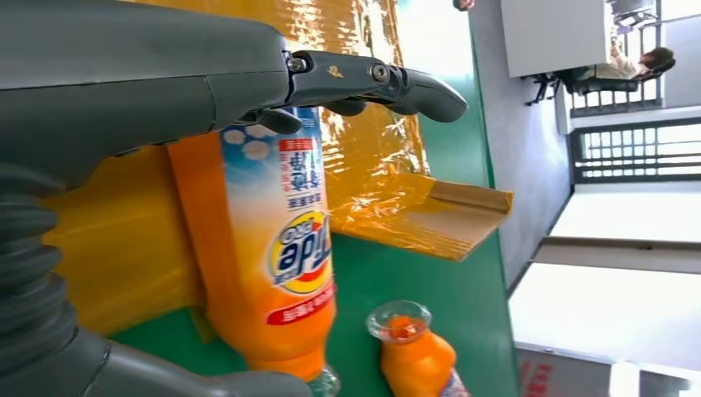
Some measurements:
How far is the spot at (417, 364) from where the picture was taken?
462 millimetres
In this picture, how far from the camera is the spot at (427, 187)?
481 millimetres
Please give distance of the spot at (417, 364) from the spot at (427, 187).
232 millimetres
